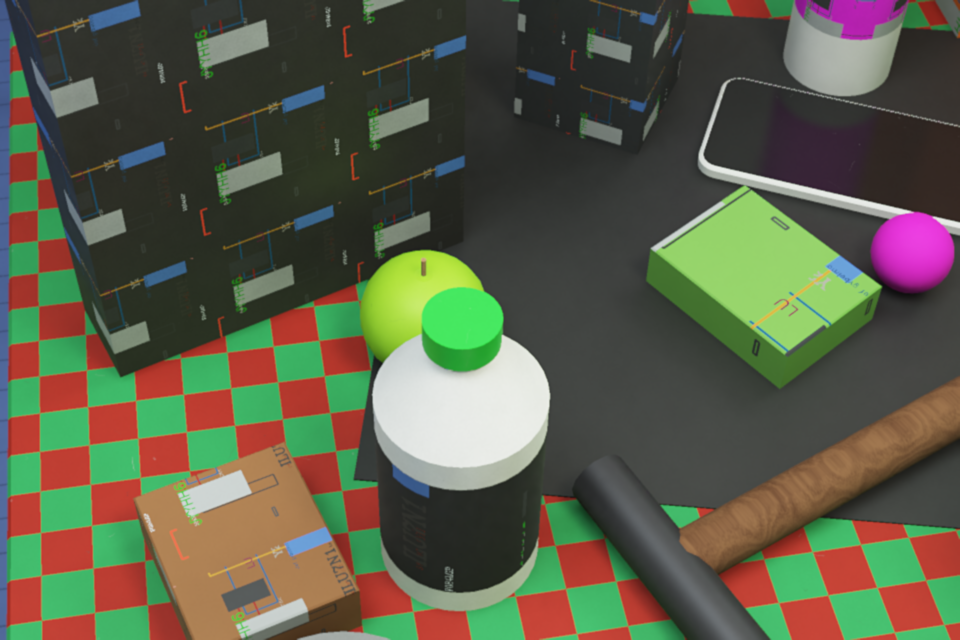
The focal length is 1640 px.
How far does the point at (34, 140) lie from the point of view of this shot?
87.9 cm
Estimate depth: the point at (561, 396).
77.2 cm
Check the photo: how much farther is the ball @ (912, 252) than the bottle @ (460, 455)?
17.4 cm
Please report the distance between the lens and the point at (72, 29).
62.2 cm
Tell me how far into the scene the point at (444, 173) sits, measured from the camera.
78.9 cm
